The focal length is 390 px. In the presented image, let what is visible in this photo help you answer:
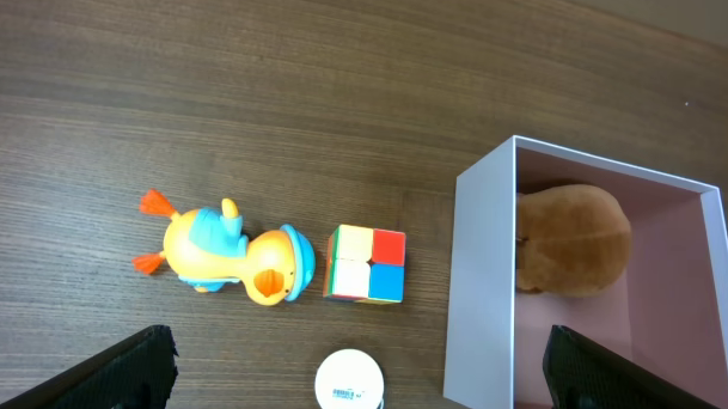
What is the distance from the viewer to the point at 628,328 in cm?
36.5

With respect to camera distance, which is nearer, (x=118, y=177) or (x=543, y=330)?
(x=118, y=177)

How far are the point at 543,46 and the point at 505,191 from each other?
25.6 cm

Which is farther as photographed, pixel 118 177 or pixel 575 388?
pixel 118 177

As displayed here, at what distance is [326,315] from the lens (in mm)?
304

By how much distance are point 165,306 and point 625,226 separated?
0.343m

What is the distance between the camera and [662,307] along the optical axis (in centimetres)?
33.9

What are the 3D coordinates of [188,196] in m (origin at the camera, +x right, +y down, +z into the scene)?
(-0.139, -0.006, 0.305)

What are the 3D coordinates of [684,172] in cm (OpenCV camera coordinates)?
(36.5, -3.6, 44.0)

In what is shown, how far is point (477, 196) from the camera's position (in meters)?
0.322

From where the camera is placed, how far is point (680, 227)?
33.9cm

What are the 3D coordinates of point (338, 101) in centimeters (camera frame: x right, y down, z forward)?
(-2.3, -9.6, 36.1)

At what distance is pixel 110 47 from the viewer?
1.065 ft

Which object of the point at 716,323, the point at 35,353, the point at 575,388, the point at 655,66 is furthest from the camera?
the point at 655,66

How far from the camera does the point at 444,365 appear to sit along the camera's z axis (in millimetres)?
315

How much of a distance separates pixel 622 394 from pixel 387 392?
10.15 inches

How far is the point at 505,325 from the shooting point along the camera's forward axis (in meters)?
0.248

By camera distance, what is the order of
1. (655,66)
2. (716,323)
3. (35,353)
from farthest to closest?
(655,66) > (716,323) > (35,353)

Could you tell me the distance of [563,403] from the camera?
8.7 cm

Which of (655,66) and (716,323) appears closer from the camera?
(716,323)

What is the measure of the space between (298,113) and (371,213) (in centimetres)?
11.1

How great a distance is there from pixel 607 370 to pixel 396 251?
20.8cm

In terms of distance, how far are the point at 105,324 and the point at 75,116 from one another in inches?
6.46
